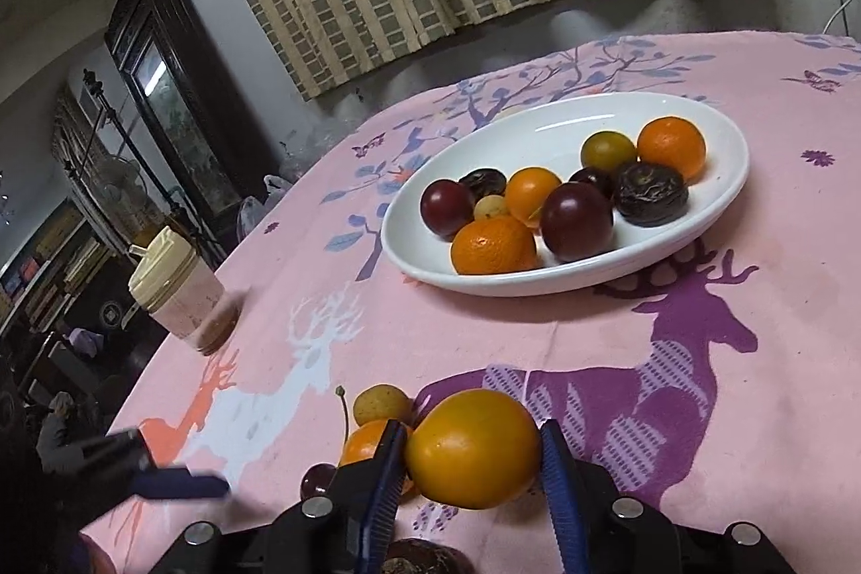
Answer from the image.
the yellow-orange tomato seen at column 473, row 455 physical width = 3.9 centimeters
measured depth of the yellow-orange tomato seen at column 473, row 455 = 10.7 centimeters
